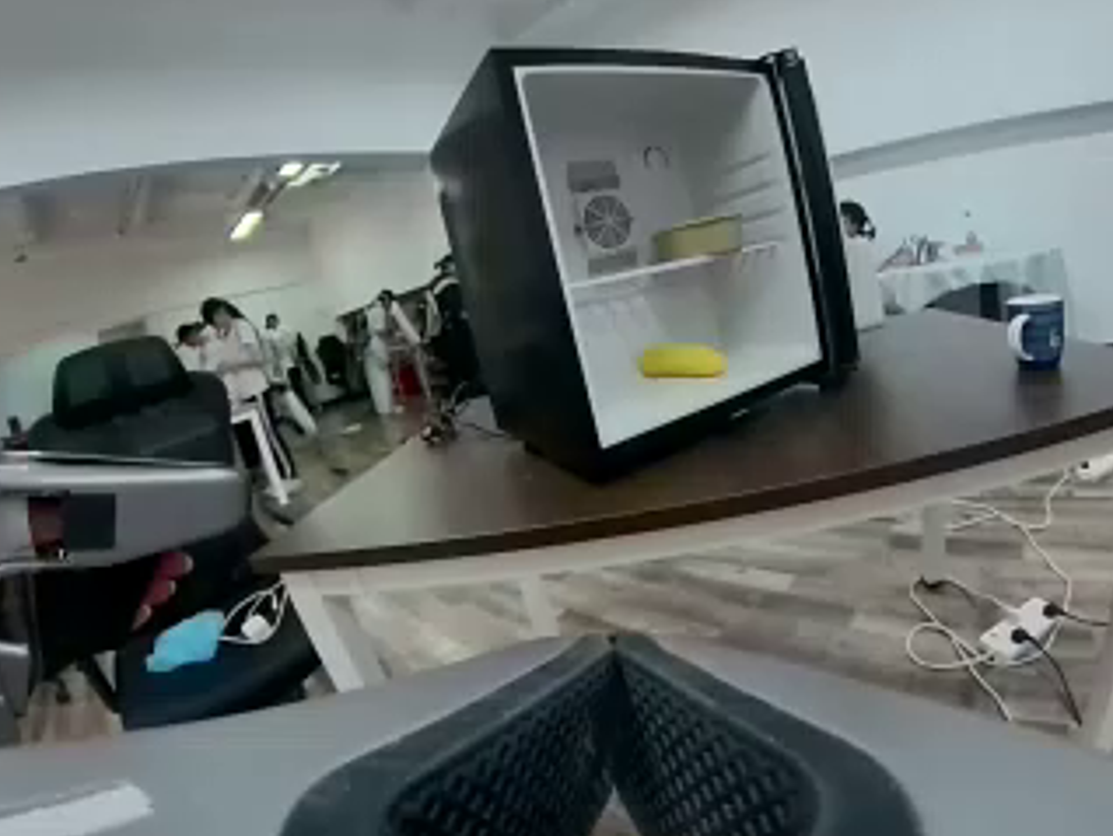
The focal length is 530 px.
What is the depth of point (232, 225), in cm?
461.9
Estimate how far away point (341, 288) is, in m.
5.262
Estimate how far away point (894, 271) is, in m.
2.446
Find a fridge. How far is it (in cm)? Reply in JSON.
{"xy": [628, 204], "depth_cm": 83.6}
